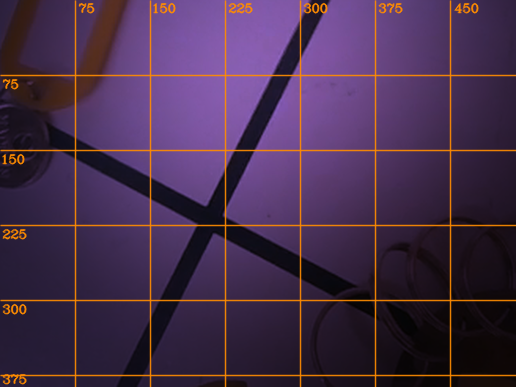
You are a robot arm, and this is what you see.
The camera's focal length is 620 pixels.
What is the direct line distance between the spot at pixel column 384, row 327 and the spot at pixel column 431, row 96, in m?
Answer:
Straight line: 0.047 m.
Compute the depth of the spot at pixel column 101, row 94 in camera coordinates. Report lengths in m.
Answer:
The camera is 0.138 m from the spot at pixel column 101, row 94.
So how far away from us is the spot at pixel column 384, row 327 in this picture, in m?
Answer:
It's 0.121 m away.
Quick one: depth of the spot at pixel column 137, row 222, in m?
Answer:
Roughly 0.134 m.
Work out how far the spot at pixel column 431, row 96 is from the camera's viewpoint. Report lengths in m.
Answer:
The spot at pixel column 431, row 96 sits about 0.121 m away.
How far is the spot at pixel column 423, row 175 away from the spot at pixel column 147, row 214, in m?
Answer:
Best guess: 0.058 m.
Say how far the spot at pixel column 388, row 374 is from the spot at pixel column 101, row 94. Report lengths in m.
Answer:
Best guess: 0.083 m.
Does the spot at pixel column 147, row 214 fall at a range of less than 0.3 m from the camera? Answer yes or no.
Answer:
yes
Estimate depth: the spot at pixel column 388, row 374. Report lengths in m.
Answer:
Maybe 0.120 m.
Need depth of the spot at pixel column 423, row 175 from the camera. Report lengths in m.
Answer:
The depth is 0.120 m.
